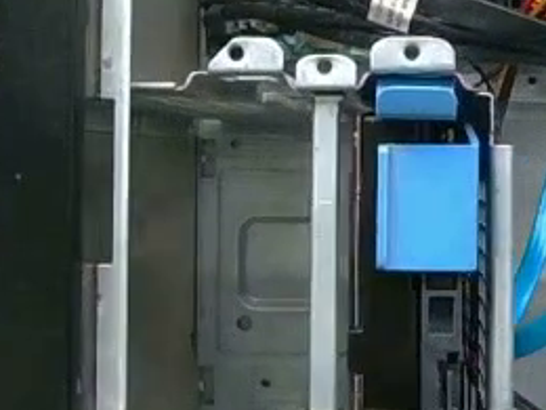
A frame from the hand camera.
Which has the larger distance to the camera, the spot at x=509, y=38 or the spot at x=250, y=17? Reply in plain English.
=> The spot at x=250, y=17, by depth.
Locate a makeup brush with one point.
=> I can't find the makeup brush in this picture.
How long would a straight line from the spot at x=507, y=179 to the glossy blue plastic carrier located at x=427, y=207 be? Reply in plain English.
=> I'd say 2.2cm.
